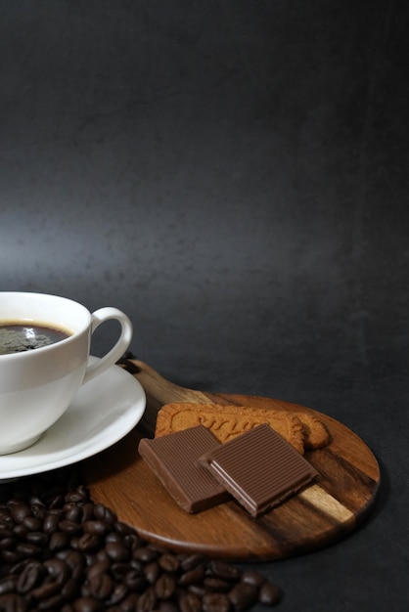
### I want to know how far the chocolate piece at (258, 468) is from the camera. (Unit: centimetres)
46.0 centimetres.

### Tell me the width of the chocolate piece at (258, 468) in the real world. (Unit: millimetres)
40 millimetres.

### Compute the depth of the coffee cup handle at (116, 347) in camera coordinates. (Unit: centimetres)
51.7 centimetres.

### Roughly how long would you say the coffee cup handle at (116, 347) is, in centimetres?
3.8 centimetres.

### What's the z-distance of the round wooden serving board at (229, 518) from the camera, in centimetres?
44.5 centimetres.

